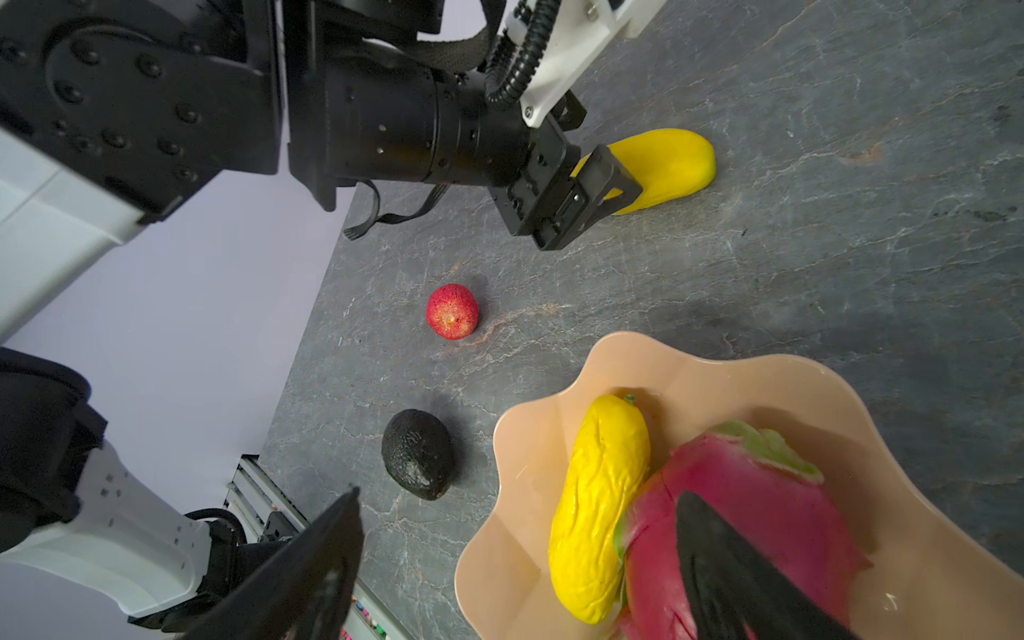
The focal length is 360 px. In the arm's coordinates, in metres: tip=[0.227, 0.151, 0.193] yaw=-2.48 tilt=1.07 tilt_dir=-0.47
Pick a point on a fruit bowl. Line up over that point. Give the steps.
Fruit bowl: at (936, 588)
Spot straight below the gripper: (644, 504)
Gap right in the picture ≈ 0.092 m
Gap up in the picture ≈ -0.026 m
Picture right, in the arm's axes = (cos(yaw), sin(yaw)) = (cos(-2.48), sin(-2.48)) = (-0.789, -0.614)
Picture up, in the arm's axes = (-sin(yaw), cos(yaw)) = (0.614, -0.789)
Move = gap right × picture right + gap up × picture up = 0.092 × (-0.789, -0.614) + (-0.026) × (0.614, -0.789) = (-0.089, -0.036) m
Goal = tip + move = (0.227, 0.151) + (-0.089, -0.036) = (0.138, 0.115) m
Length of the move = √((-0.089)² + (-0.036)²) = 0.096 m
Lined up already (within 0.02 m)? 0.096 ≥ 0.02, so no
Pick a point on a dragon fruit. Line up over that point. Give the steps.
Dragon fruit: at (741, 468)
Spot straight below the gripper: (644, 504)
Gap right in the picture ≈ 0.043 m
Gap up in the picture ≈ 0.012 m
Picture right, in the arm's axes = (cos(yaw), sin(yaw)) = (cos(-2.48), sin(-2.48)) = (-0.789, -0.614)
Picture up, in the arm's axes = (-sin(yaw), cos(yaw)) = (0.614, -0.789)
Move = gap right × picture right + gap up × picture up = 0.043 × (-0.789, -0.614) + 0.012 × (0.614, -0.789) = (-0.027, -0.036) m
Goal = tip + move = (0.227, 0.151) + (-0.027, -0.036) = (0.200, 0.115) m
Length of the move = √((-0.027)² + (-0.036)²) = 0.045 m
Lined up already (within 0.02 m)? 0.045 ≥ 0.02, so no
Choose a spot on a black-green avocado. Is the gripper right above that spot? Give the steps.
Black-green avocado: at (417, 452)
Spot straight below the gripper: (644, 504)
Gap right in the picture ≈ -0.215 m
Gap up in the picture ≈ 0.037 m
Picture right, in the arm's axes = (cos(yaw), sin(yaw)) = (cos(-2.48), sin(-2.48)) = (-0.789, -0.614)
Picture up, in the arm's axes = (-sin(yaw), cos(yaw)) = (0.614, -0.789)
Move = gap right × picture right + gap up × picture up = -0.215 × (-0.789, -0.614) + 0.037 × (0.614, -0.789) = (0.192, 0.103) m
Goal = tip + move = (0.227, 0.151) + (0.192, 0.103) = (0.419, 0.254) m
Length of the move = √(0.192² + 0.103²) = 0.218 m
Lined up (within 0.02 m)? 0.218 ≥ 0.02, so no
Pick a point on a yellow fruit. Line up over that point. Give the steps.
Yellow fruit: at (666, 158)
Spot straight below the gripper: (644, 504)
Gap right in the picture ≈ 0.037 m
Gap up in the picture ≈ 0.213 m
Picture right, in the arm's axes = (cos(yaw), sin(yaw)) = (cos(-2.48), sin(-2.48)) = (-0.789, -0.614)
Picture up, in the arm's axes = (-sin(yaw), cos(yaw)) = (0.614, -0.789)
Move = gap right × picture right + gap up × picture up = 0.037 × (-0.789, -0.614) + 0.213 × (0.614, -0.789) = (0.102, -0.191) m
Goal = tip + move = (0.227, 0.151) + (0.102, -0.191) = (0.329, -0.040) m
Length of the move = √(0.102² + (-0.191)²) = 0.217 m
Lined up already (within 0.02 m)? 0.217 ≥ 0.02, so no
